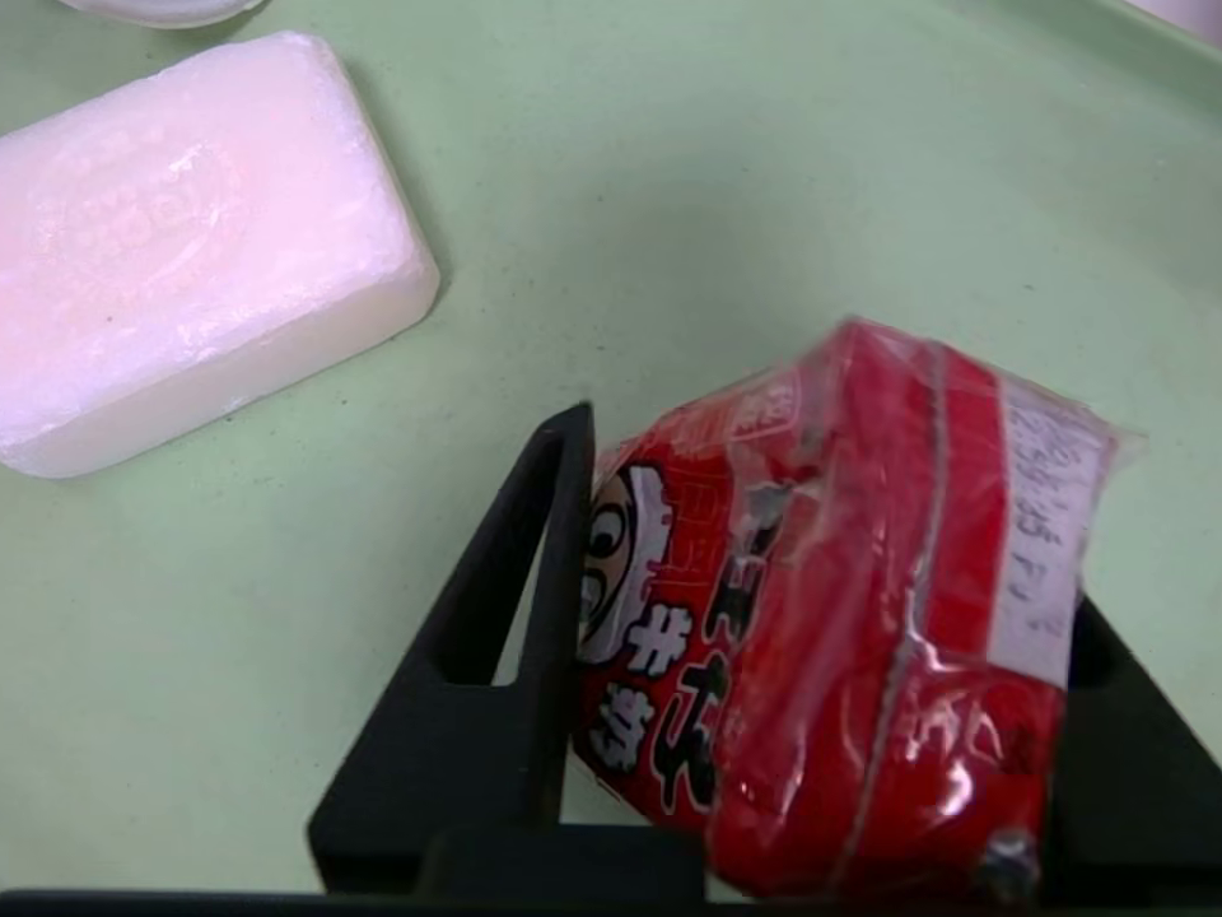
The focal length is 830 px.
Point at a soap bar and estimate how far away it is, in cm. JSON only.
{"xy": [171, 252], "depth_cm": 14.3}
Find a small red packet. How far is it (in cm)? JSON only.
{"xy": [900, 683], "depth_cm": 7.2}
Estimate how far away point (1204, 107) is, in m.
0.172
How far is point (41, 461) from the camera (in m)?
0.148
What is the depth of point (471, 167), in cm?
17.8
